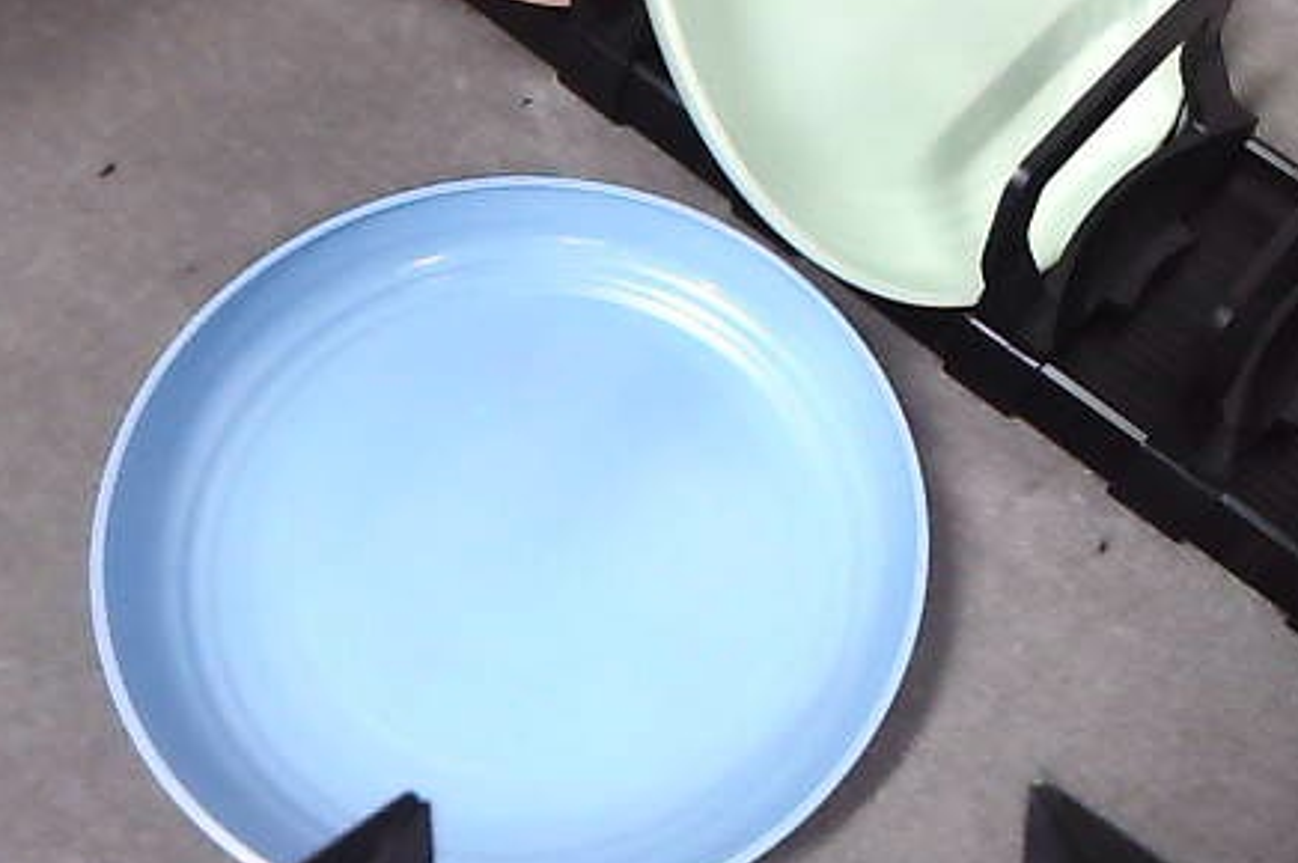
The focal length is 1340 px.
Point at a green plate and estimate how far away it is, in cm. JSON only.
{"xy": [909, 13], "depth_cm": 35.9}
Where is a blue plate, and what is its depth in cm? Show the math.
Location: (507, 552)
Edge pixels: (126, 416), (894, 692)
Apparent size = √((894 − 126)² + (692 − 416)²) = 816 px
Actual size ≈ 19.9 cm
Depth = focal length × actual size / apparent size = 1340 × 19.9 / 816 = 32.7 cm
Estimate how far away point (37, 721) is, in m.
0.326
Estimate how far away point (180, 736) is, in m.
0.307
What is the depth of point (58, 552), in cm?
34.4
